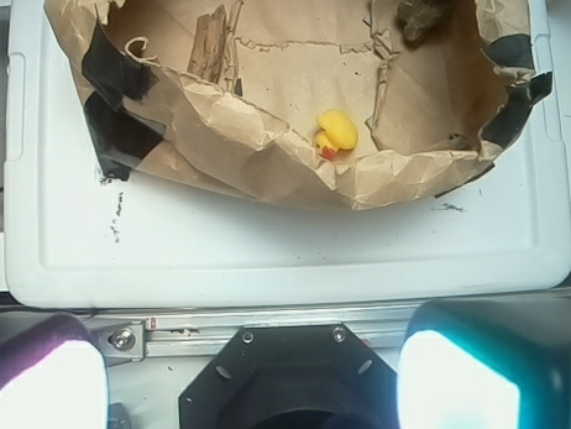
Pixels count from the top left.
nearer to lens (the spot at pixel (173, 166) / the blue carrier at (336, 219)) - No blue carrier in this image.
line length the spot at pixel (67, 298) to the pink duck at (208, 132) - Not in view.
yellow duck (x, y) - (336, 131)
metal rail in frame - Yep.
viewer distance to the spot at pixel (122, 336) - 28.2 centimeters.
